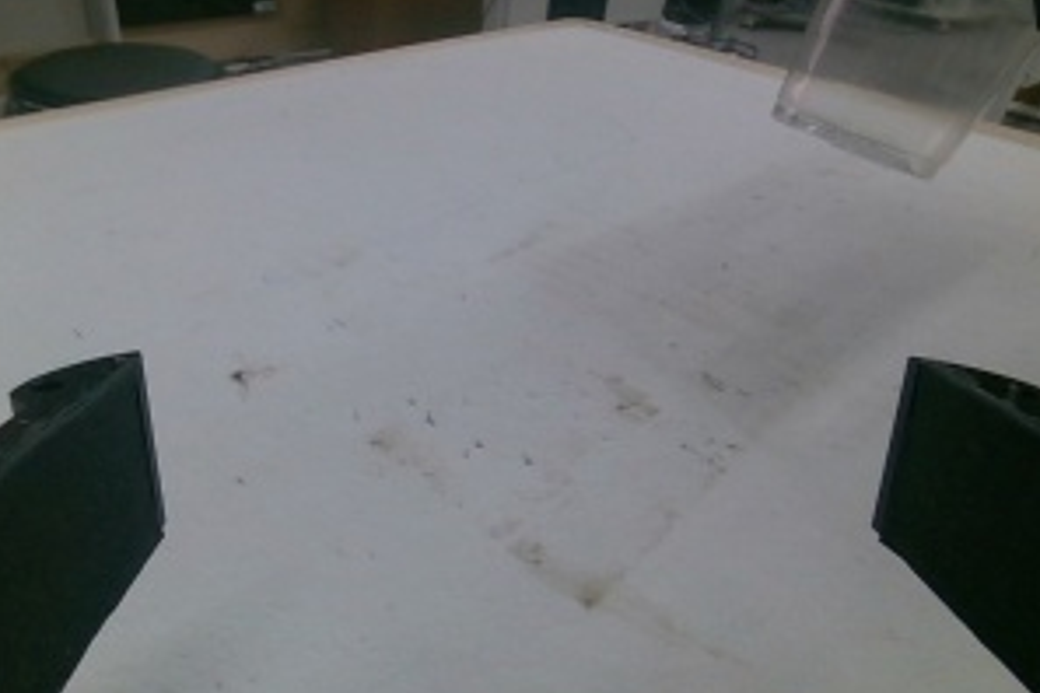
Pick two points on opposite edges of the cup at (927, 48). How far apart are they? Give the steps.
Physical span ≈ 5.3 cm
Edge pixels: (821, 2), (1007, 83)
Apparent span = sqrt((1007 - 821)^2 + (83 - 2)^2) = 203 px
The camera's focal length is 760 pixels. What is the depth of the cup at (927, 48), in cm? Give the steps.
Depth = focal length * physical span / apparent span = 760 * 5.3 / 203 = 19.8 cm
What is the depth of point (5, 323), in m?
0.241
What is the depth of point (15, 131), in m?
0.369
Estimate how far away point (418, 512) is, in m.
0.189
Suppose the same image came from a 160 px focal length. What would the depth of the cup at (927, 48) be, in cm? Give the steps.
Depth = focal length * physical span / apparent span = 160 * 5.3 / 203 = 4.2 cm
